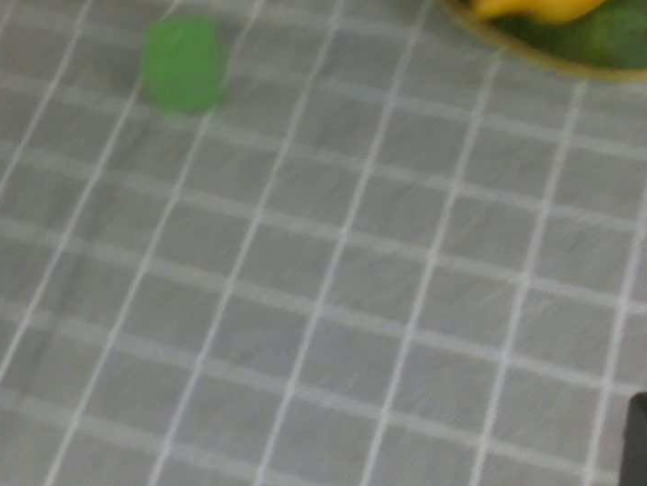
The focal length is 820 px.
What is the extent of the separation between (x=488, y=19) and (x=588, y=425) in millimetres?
221

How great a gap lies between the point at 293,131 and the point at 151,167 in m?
0.081

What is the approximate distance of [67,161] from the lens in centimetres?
46.5

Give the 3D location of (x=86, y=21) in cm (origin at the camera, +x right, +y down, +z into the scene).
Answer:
(-14.0, -13.2, 49.9)

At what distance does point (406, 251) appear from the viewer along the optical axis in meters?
0.420

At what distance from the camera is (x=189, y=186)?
1.474 feet

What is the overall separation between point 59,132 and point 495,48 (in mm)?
249

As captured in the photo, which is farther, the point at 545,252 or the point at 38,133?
the point at 38,133

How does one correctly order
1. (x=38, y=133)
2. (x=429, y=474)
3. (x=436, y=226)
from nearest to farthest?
(x=429, y=474), (x=436, y=226), (x=38, y=133)

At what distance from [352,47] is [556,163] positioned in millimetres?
133

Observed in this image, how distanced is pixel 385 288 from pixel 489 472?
10.2 cm

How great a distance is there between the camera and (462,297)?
40.6 centimetres

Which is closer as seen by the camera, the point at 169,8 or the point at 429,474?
the point at 429,474

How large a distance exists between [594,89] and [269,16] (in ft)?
0.622

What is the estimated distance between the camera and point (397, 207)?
1.409 ft

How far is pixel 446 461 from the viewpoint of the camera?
377mm

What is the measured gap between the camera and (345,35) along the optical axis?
47.3 cm

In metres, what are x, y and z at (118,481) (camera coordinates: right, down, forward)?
(-0.096, 0.113, 0.392)

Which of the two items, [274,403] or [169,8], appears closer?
[274,403]

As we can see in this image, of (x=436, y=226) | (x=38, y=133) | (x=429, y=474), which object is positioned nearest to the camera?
(x=429, y=474)

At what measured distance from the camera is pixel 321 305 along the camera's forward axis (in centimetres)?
41.4

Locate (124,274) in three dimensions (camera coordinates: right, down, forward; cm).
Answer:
(-10.4, 1.7, 43.4)

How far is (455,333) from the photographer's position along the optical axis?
1.312 ft
